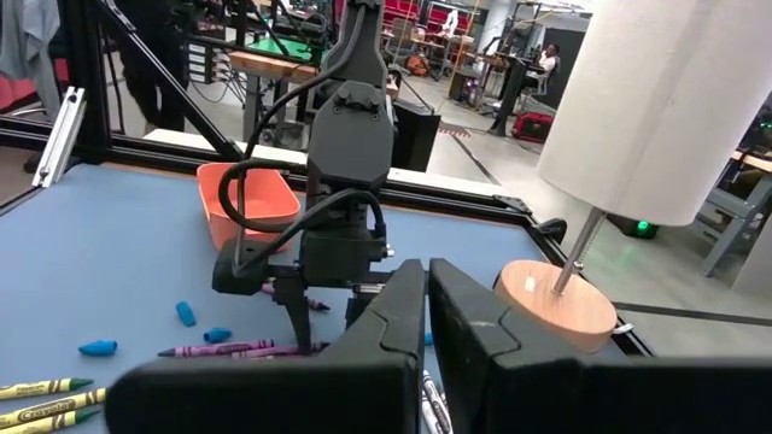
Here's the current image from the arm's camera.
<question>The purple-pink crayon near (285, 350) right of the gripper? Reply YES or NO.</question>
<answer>NO</answer>
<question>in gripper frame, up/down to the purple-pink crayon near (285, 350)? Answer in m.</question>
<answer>0.181 m down</answer>
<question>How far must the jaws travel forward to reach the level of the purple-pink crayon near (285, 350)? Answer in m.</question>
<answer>Around 0.190 m</answer>
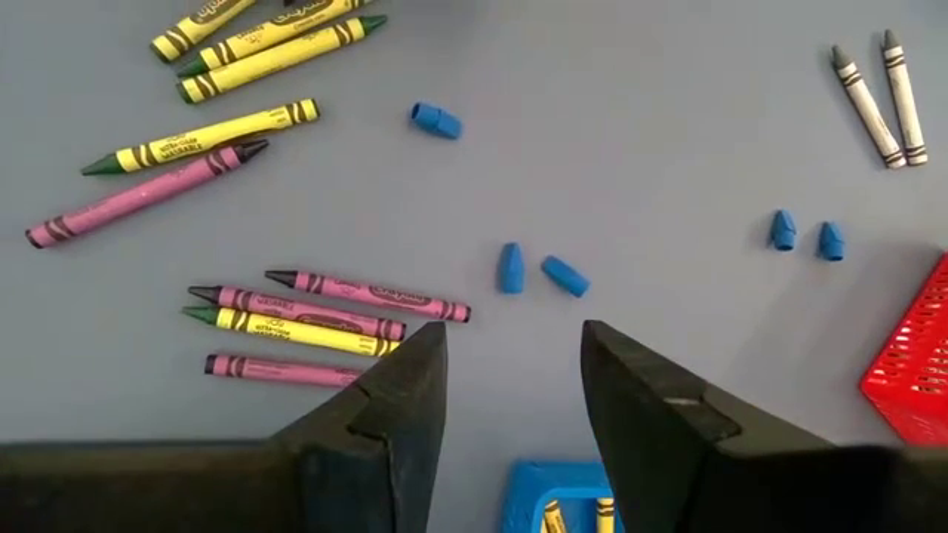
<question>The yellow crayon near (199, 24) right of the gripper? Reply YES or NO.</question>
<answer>NO</answer>
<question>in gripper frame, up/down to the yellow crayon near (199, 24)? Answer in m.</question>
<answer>0.078 m up</answer>
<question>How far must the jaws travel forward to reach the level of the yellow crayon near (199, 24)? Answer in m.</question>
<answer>Around 0.123 m</answer>
